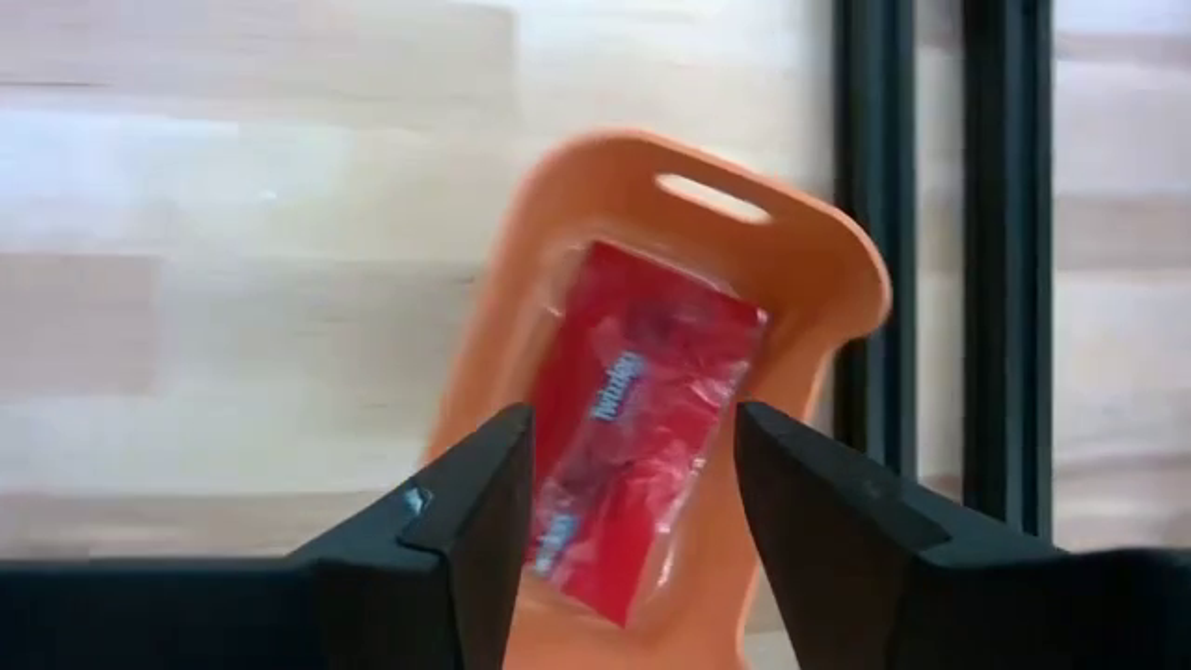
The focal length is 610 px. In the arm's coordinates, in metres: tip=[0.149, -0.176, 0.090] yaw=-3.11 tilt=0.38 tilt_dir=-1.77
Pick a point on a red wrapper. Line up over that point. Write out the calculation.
Red wrapper: at (655, 343)
Where the gripper would land: (603, 395)
Error right in the picture ≈ 0.016 m
Error up in the picture ≈ 0.015 m
Picture right, in the arm's axes = (cos(yaw), sin(yaw)) = (cos(-3.11), sin(-3.11)) = (-1.000, -0.032)
Picture up, in the arm's axes = (-sin(yaw), cos(yaw)) = (0.032, -1.000)
Move = error right × picture right + error up × picture up = 0.016 × (-1.000, -0.032) + 0.015 × (0.032, -1.000) = (-0.016, -0.016) m
Target = tip + move = (0.149, -0.176) + (-0.016, -0.016) = (0.133, -0.192) m
Length of the move = √((-0.016)² + (-0.016)²) = 0.023 m
Lined up already (within 0.02 m)? 0.023 ≥ 0.02, so no
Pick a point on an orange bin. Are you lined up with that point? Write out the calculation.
Orange bin: at (795, 261)
Where the gripper would land: (603, 395)
Error right in the picture ≈ 0.056 m
Error up in the picture ≈ 0.040 m
Picture right, in the arm's axes = (cos(yaw), sin(yaw)) = (cos(-3.11), sin(-3.11)) = (-1.000, -0.032)
Picture up, in the arm's axes = (-sin(yaw), cos(yaw)) = (0.032, -1.000)
Move = error right × picture right + error up × picture up = 0.056 × (-1.000, -0.032) + 0.040 × (0.032, -1.000) = (-0.055, -0.042) m
Target = tip + move = (0.149, -0.176) + (-0.055, -0.042) = (0.094, -0.218) m
Length of the move = √((-0.055)² + (-0.042)²) = 0.069 m
Lined up (within 0.02 m)? 0.069 ≥ 0.02, so no
